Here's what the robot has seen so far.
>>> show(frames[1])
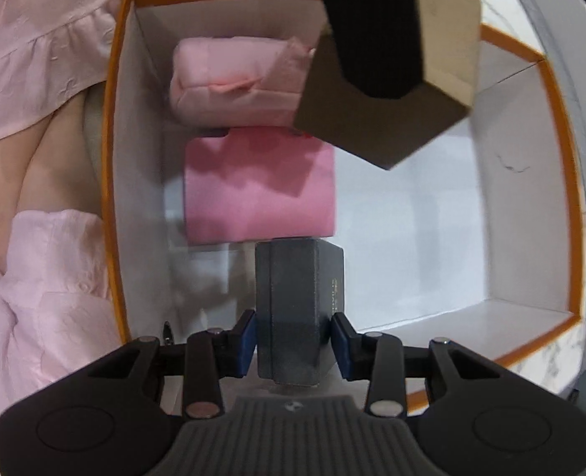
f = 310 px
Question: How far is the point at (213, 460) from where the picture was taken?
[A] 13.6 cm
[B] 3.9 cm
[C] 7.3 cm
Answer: B

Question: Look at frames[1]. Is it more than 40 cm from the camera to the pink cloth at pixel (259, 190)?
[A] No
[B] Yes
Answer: A

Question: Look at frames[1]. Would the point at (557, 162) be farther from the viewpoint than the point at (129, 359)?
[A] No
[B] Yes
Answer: B

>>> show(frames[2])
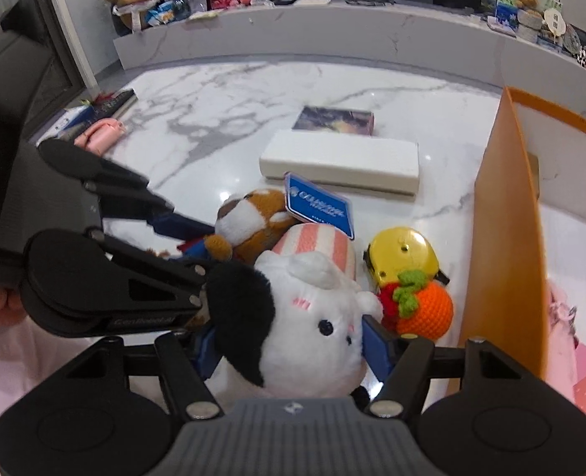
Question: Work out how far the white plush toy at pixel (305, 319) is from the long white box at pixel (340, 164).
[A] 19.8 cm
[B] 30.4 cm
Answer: A

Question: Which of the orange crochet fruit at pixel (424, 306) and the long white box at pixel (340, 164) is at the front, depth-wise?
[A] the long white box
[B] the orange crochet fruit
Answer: B

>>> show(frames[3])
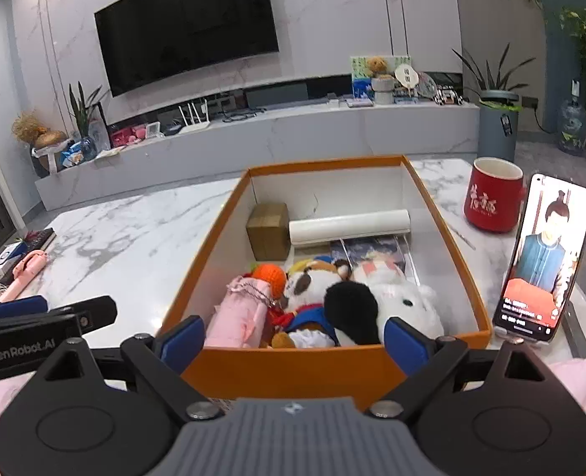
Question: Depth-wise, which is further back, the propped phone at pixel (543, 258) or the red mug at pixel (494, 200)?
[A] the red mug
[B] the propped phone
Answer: A

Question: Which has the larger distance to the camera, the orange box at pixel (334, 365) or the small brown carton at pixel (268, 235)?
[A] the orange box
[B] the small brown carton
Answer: B

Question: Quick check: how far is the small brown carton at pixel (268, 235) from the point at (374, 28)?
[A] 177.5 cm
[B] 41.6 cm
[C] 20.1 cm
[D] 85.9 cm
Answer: A

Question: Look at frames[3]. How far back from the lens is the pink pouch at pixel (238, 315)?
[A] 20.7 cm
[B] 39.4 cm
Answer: A

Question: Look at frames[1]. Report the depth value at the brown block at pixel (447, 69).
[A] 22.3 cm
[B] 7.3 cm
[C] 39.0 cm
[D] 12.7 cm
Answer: B

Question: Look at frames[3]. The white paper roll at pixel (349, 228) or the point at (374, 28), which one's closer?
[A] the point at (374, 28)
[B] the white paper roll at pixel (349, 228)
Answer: B

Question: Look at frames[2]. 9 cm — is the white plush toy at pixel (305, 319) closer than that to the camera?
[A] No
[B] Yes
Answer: A

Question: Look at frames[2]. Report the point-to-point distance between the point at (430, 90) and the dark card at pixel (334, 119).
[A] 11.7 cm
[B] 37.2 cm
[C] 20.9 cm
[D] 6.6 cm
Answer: C

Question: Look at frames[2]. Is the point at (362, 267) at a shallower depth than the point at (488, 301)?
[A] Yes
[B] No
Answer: B

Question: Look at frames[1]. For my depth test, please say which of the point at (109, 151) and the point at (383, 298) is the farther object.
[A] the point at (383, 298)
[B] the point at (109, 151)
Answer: A

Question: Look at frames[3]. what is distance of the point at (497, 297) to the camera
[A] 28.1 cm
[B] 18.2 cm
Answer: A

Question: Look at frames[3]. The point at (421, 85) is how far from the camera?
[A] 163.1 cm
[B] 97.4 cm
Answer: A

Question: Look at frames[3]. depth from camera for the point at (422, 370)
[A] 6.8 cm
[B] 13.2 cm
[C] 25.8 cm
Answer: A

